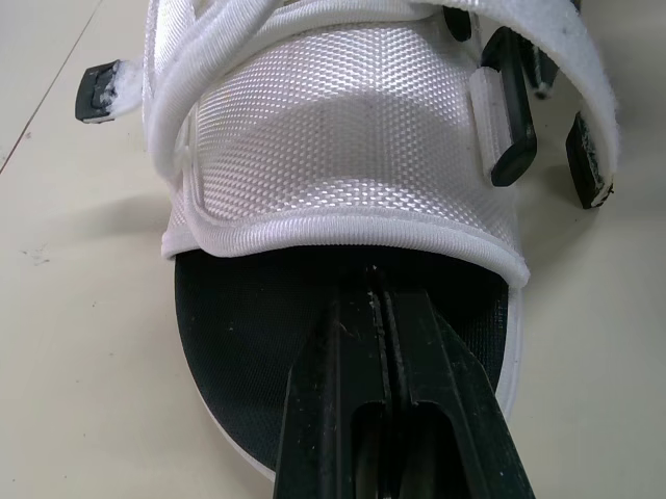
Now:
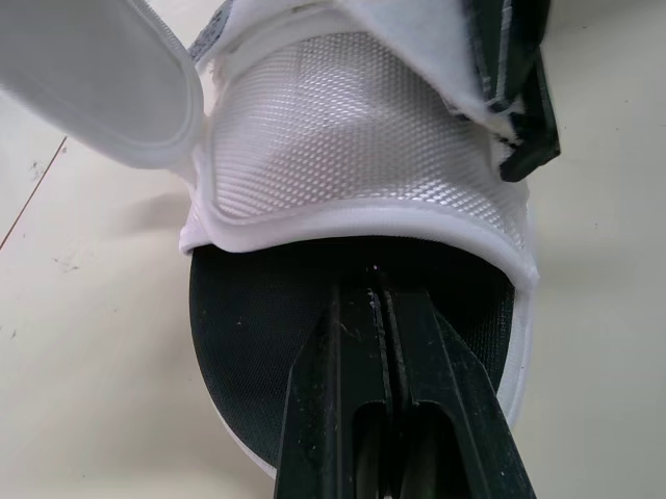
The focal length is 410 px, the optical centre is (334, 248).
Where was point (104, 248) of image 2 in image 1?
[77, 242]
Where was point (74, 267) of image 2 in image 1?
[45, 261]
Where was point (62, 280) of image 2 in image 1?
[33, 274]
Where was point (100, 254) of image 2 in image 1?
[73, 247]
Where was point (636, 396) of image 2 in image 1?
[605, 387]
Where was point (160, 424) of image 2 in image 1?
[145, 423]
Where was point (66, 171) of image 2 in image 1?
[30, 158]
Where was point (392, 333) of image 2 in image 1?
on the gripper
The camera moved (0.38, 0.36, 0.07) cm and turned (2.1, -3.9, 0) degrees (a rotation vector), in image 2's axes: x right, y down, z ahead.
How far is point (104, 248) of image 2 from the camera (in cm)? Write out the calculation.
In image 1: (77, 242)
Lens distortion: small
Without the rotation = (77, 242) rotated by (-2.1, 3.9, 0) degrees = (114, 257)
Shift in x = 114 - 104 = 10 px
Pixels from centre = 114 - 334 = -220 px
Depth = (focal length × move right - pixels from centre × move ahead) / shift = (410 × 0.38 - (-220) × 0.07) / 10 = (155.8 - (-15.4)) / 10 = 171.2 / 10 = 17.1 cm
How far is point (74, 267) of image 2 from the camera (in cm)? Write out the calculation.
In image 1: (45, 261)
Lens distortion: small
Without the rotation = (45, 261) rotated by (-2.1, 3.9, 0) degrees = (84, 275)
Shift in x = 84 - 74 = 10 px
Pixels from centre = 84 - 334 = -250 px
Depth = (focal length × move right - pixels from centre × move ahead) / shift = (410 × 0.38 - (-250) × 0.07) / 10 = (155.8 - (-17.5)) / 10 = 173.3 / 10 = 17.3 cm
